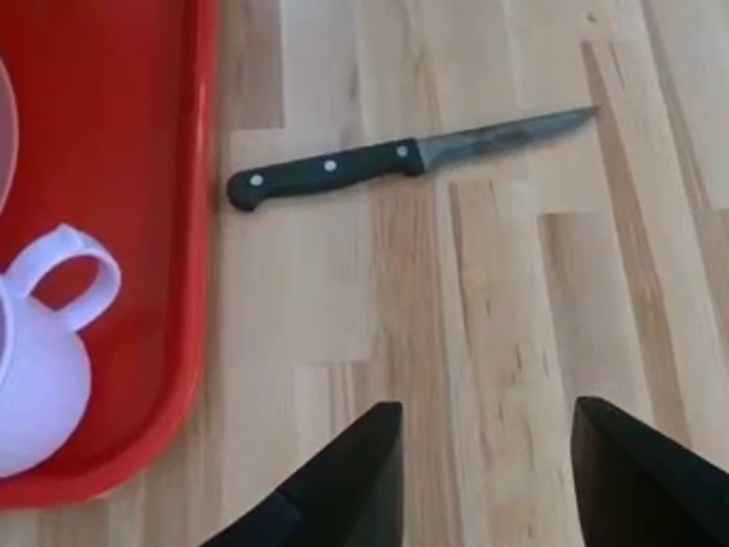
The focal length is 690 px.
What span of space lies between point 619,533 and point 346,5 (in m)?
0.398

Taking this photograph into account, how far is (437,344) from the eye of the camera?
1.140 ft

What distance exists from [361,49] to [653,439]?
36.6 centimetres

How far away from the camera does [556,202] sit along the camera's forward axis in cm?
37.6

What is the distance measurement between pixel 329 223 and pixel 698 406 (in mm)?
212

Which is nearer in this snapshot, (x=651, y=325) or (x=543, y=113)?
(x=651, y=325)

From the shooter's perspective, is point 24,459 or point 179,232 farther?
point 179,232

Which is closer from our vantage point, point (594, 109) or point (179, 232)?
point (179, 232)

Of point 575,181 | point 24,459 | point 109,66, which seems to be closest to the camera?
point 24,459

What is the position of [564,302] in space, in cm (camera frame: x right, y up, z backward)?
(10.5, -1.5, -35.5)

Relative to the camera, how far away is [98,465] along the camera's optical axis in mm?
310

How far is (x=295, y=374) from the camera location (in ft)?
1.126

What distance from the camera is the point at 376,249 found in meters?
0.367

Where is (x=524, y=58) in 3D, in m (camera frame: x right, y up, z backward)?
(0.096, 0.128, -0.411)

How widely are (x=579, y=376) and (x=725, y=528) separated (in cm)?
29.0

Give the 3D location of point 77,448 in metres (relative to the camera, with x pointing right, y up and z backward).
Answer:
(-0.133, -0.082, -0.327)

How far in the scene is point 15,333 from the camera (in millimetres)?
260

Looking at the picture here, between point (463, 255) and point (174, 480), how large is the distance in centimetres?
18.1

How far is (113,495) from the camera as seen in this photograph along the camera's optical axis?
0.324 m

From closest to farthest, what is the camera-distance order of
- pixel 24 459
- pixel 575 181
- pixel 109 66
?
pixel 24 459 < pixel 575 181 < pixel 109 66

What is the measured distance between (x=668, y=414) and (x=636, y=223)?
0.346ft

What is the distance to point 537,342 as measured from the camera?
347mm

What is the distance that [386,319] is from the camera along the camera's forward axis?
35.3 centimetres
